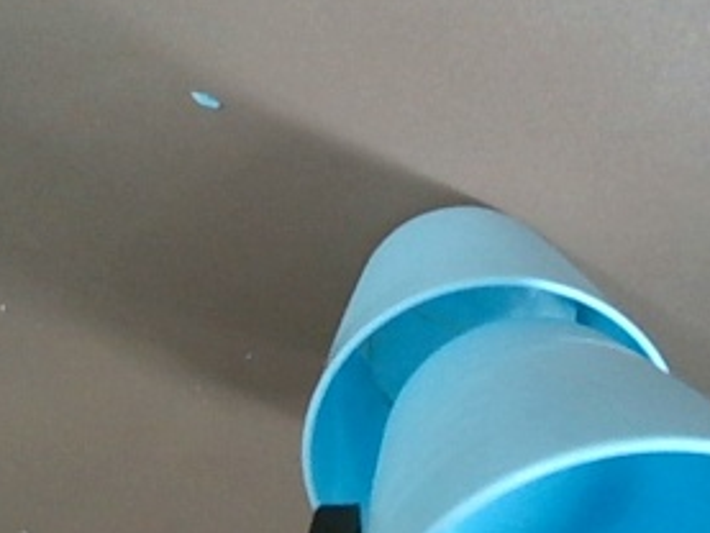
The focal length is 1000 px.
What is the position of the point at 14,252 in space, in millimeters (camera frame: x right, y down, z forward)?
(-90, -4, 271)

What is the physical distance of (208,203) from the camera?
264 millimetres

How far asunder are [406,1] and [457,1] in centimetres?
1.3

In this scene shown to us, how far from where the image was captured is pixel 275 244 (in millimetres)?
268

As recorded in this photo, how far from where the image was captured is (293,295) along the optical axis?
27.2 cm

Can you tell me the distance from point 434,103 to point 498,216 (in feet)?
0.111

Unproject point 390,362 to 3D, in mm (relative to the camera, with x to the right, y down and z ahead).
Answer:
(10, 26, 275)

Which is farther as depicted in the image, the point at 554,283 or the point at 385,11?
the point at 385,11

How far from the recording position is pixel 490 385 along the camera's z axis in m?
0.161

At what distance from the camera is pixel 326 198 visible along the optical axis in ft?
0.861

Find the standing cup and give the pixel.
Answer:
(465,295)

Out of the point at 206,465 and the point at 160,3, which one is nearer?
the point at 160,3

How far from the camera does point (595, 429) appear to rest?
0.411 ft

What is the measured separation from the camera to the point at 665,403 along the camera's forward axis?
0.143 meters

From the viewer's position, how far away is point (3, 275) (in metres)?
0.273

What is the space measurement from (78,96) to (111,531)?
0.129 metres

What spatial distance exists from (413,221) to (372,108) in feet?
0.102

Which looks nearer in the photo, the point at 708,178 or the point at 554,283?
the point at 554,283
